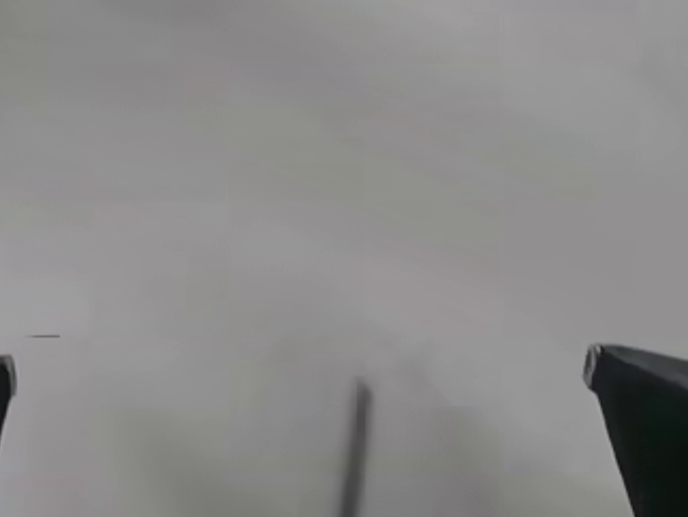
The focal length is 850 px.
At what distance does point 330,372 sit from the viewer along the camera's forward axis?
0.632 feet

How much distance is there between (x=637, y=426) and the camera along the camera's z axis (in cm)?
9.6

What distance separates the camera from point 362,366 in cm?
19.4

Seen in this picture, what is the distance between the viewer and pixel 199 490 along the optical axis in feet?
0.564

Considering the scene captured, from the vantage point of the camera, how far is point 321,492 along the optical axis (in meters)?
0.182
